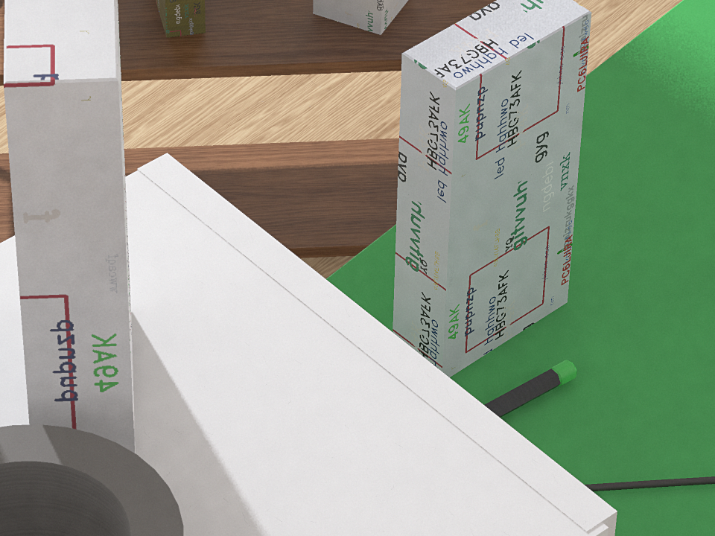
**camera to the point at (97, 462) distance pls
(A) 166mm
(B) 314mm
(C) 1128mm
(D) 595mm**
(C)

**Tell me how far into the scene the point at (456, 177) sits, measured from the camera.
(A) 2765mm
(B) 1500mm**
(B)

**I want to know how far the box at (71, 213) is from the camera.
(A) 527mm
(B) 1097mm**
(B)

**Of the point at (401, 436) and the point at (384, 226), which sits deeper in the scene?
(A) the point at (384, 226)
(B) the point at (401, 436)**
(A)

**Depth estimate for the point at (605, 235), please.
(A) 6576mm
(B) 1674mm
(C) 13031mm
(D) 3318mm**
(B)

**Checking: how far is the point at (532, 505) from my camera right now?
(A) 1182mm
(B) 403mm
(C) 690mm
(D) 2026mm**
(A)

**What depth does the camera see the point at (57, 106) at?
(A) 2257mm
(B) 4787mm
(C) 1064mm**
(C)

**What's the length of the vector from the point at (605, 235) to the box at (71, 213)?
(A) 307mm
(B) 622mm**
(B)

